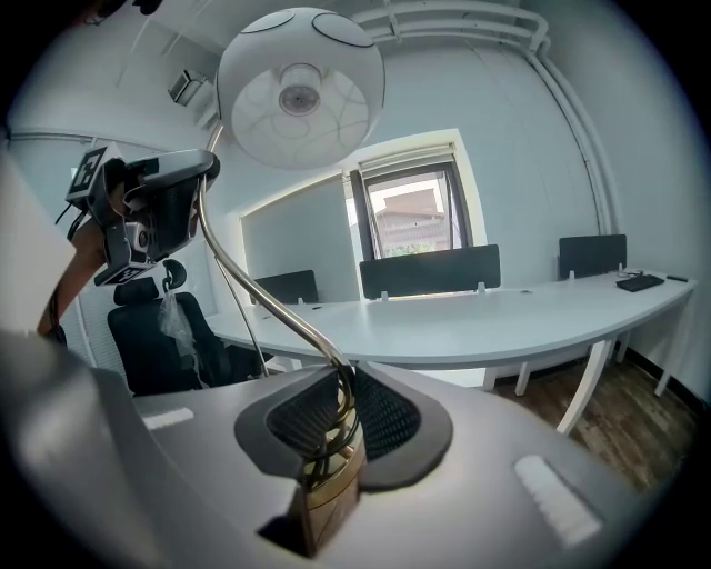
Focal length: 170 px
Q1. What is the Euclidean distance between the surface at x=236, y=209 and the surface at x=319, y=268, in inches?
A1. roughly 42.9 inches

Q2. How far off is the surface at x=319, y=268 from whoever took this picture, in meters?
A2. roughly 1.308 meters

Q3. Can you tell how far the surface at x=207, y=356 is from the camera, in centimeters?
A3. roughly 69.3 centimeters

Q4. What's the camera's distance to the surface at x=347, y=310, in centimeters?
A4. roughly 90.1 centimeters

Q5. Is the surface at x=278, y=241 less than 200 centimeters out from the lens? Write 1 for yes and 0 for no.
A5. 1

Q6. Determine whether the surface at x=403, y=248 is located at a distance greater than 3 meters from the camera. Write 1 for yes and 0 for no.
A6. 0

